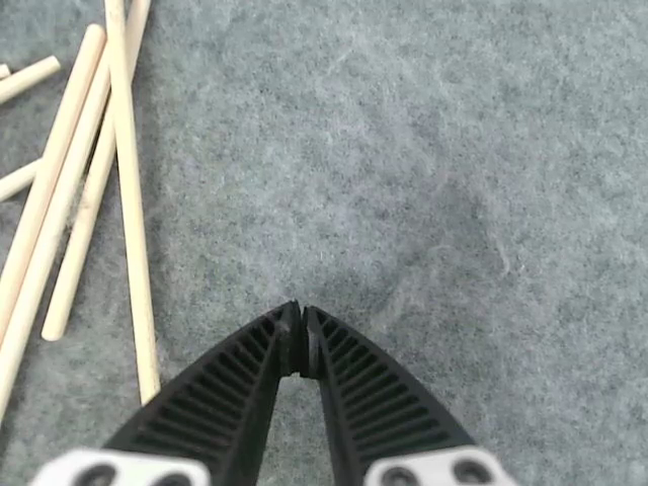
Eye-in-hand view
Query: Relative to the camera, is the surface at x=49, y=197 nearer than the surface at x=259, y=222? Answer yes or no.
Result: yes
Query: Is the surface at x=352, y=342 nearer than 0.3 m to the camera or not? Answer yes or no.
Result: yes
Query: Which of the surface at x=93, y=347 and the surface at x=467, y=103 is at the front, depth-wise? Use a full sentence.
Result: In the depth comparison of the surface at x=93, y=347 and the surface at x=467, y=103, the closer one is the surface at x=93, y=347.
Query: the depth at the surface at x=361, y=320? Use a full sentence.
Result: The estimated depth of the surface at x=361, y=320 from the camera is 0.168 m.
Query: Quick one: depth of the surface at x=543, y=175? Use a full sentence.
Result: From the viewpoint of this photo, the surface at x=543, y=175 is 0.198 m away.
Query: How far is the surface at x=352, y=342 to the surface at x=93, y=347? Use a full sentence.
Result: distance from the surface at x=352, y=342 to the surface at x=93, y=347 is roughly 0.083 m
